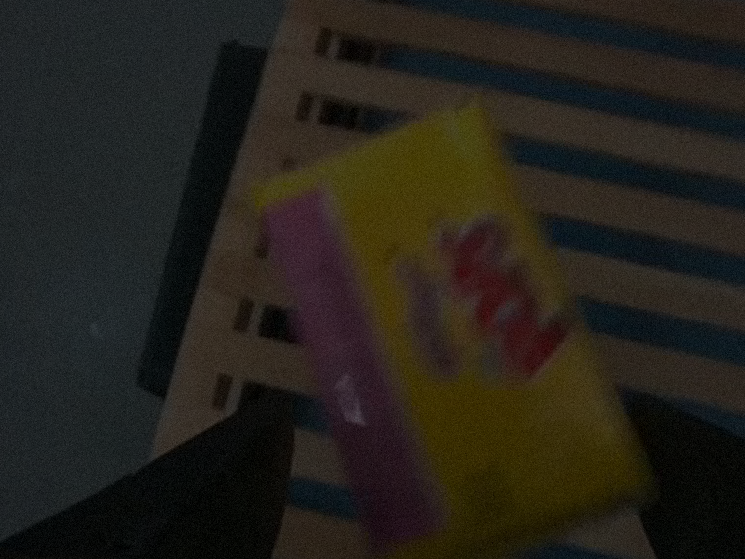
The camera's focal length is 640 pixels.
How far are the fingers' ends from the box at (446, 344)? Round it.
2 cm
